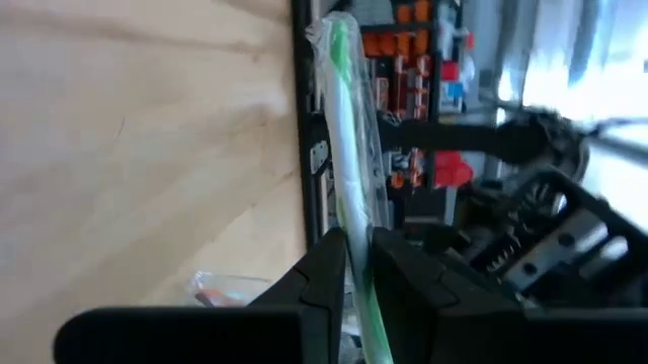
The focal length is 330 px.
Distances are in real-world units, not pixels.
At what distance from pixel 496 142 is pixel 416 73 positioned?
172.6 cm

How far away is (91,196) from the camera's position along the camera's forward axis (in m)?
0.21

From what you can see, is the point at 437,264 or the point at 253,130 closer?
the point at 437,264

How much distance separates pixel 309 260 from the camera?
7.9 centimetres

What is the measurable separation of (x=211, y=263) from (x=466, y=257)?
0.26 meters

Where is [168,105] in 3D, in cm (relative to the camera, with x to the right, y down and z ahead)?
(-13.1, -6.5, 27.2)

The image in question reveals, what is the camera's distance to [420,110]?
2104 millimetres

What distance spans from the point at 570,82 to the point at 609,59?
0.38 m

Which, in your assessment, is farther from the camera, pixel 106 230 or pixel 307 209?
pixel 307 209

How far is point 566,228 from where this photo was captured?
0.14 meters

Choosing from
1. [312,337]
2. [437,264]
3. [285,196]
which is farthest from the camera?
[285,196]

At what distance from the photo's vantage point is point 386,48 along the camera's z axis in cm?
231.9

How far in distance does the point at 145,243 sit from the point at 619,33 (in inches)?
187.58

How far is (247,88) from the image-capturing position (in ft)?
1.33

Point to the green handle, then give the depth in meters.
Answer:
(353,243), 0.101 meters

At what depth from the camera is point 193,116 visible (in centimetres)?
30.5

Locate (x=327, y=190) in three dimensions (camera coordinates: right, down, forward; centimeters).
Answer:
(0.5, 1.6, 75.1)

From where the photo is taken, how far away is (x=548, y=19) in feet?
12.48
